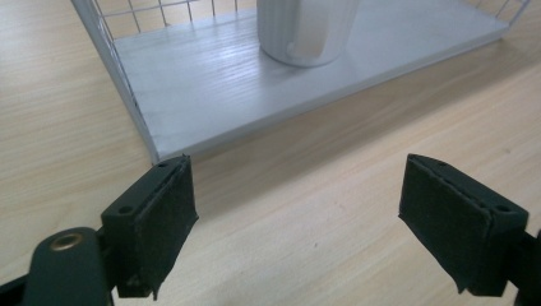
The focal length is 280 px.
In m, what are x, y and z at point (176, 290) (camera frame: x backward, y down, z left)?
(-0.145, 0.072, 0.049)

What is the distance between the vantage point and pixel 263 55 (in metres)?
0.25

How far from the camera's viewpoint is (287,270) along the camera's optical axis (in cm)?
15.3

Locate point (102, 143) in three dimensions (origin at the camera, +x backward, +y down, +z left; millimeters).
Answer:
(-199, -7, 122)

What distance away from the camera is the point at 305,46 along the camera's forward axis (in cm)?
19.7

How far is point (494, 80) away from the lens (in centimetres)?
26.7

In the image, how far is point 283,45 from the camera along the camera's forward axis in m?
0.22

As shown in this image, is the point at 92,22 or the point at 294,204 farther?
the point at 294,204

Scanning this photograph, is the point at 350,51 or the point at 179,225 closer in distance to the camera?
the point at 179,225

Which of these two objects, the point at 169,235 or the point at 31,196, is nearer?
the point at 169,235

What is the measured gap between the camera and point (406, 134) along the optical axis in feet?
0.72

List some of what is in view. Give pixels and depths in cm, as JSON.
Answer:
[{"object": "mug", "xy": [306, 32], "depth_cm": 18.9}]

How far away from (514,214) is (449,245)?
0.02 meters

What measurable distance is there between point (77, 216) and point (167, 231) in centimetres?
12.6

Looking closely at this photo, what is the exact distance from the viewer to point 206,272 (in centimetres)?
15.1

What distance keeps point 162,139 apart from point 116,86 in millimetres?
59

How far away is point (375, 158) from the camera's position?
7.98 inches

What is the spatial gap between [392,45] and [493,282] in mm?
252
